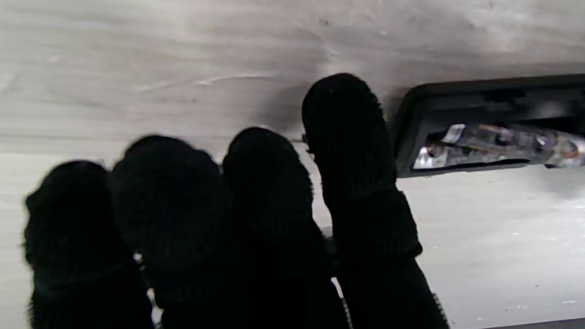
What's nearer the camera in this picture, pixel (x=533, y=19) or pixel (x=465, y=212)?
Pixel (x=533, y=19).
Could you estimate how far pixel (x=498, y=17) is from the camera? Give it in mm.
83 millimetres.
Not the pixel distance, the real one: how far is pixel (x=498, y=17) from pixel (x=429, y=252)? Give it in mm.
160 millimetres.
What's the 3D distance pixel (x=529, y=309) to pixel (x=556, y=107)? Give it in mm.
393 millimetres.
